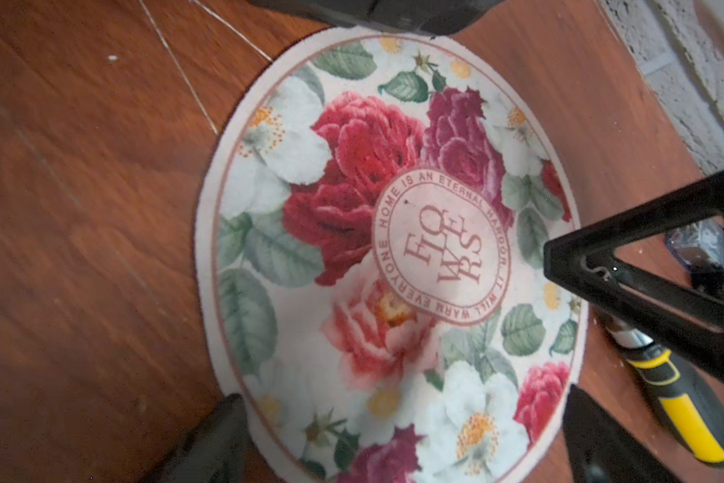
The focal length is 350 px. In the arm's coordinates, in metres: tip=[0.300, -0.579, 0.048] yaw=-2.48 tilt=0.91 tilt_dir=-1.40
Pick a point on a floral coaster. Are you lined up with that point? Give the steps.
Floral coaster: at (348, 160)
Spot straight below the gripper: (367, 385)
Offset right in the picture ≈ -0.010 m
Offset up in the picture ≈ 0.073 m
Picture right, in the arm's axes = (cos(yaw), sin(yaw)) = (cos(-2.48), sin(-2.48)) = (-0.789, -0.614)
Picture up, in the arm's axes = (-sin(yaw), cos(yaw)) = (0.614, -0.789)
Move = offset right × picture right + offset up × picture up = -0.010 × (-0.789, -0.614) + 0.073 × (0.614, -0.789) = (0.053, -0.051) m
Target = tip + move = (0.300, -0.579) + (0.053, -0.051) = (0.353, -0.630) m
Length of the move = √(0.053² + (-0.051)²) = 0.074 m
Lined up (within 0.02 m)? 0.074 ≥ 0.02, so no
